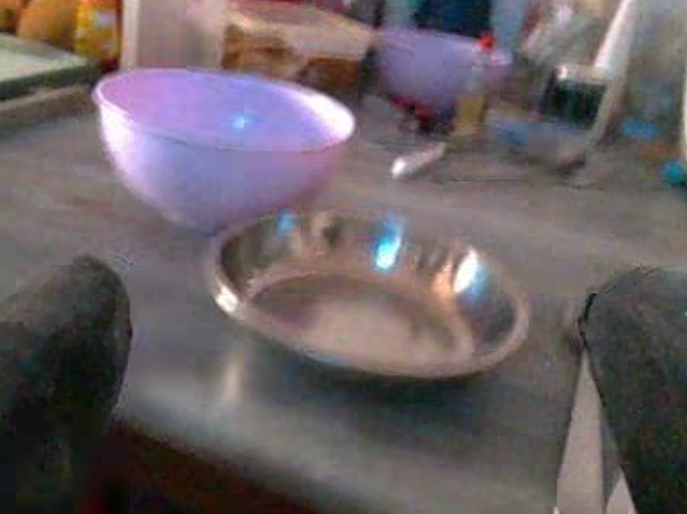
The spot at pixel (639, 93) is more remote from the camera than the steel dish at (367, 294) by 41.7cm.
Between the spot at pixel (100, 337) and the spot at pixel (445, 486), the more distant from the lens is the spot at pixel (445, 486).
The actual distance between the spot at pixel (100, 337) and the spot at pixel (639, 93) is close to 77.6cm.
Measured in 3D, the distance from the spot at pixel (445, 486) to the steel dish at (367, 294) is 11.7cm.
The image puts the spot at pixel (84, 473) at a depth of 8.0cm.
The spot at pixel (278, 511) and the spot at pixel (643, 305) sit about 19.7cm from each other.
